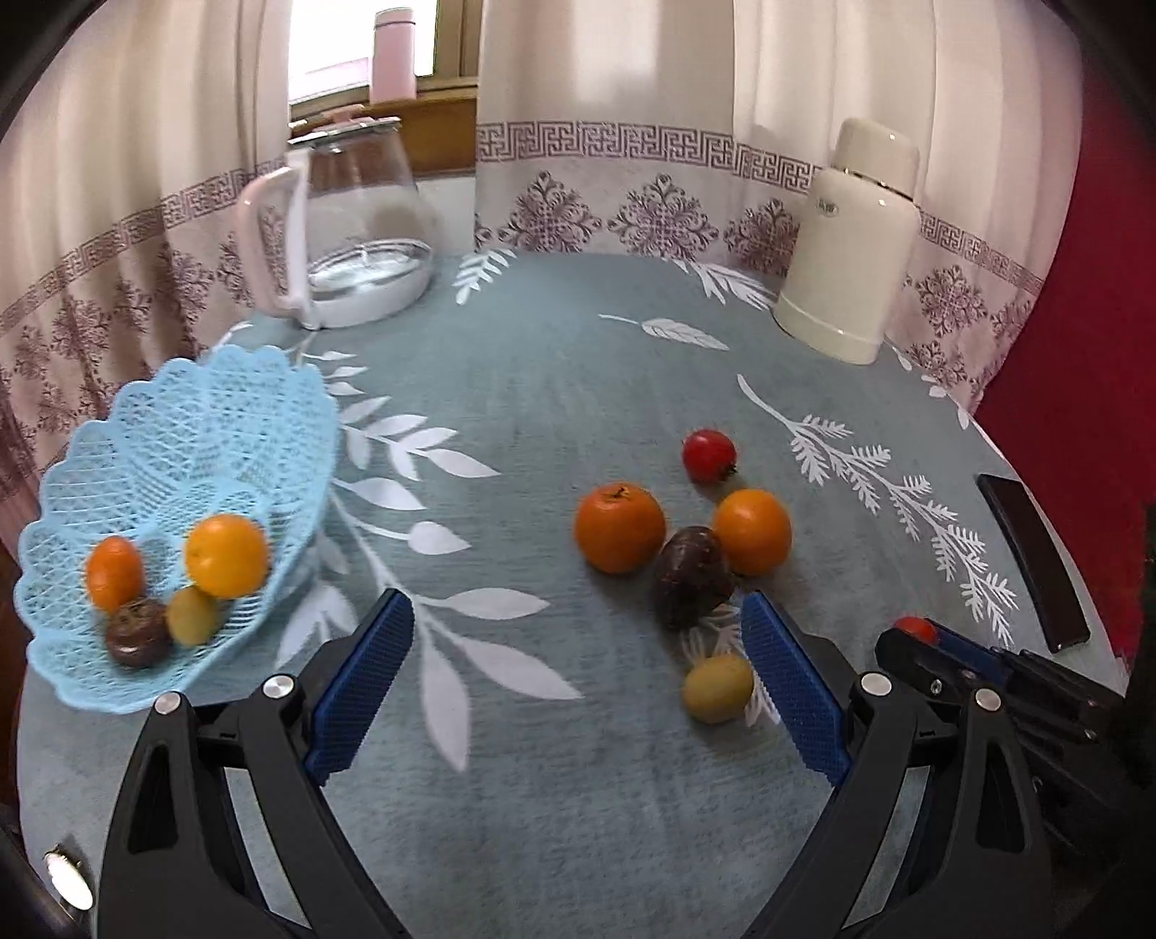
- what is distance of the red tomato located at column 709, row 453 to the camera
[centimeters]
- Its depth is about 22.4cm.
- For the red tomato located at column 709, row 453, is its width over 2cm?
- Yes.
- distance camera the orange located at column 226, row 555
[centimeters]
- 14.0cm, roughly.
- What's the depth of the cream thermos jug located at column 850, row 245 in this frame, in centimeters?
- I'd estimate 31.0cm.
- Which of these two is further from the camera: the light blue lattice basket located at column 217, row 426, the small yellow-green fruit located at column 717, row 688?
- That's the light blue lattice basket.
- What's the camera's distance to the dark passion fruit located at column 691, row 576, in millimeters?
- Somewhere near 153mm.
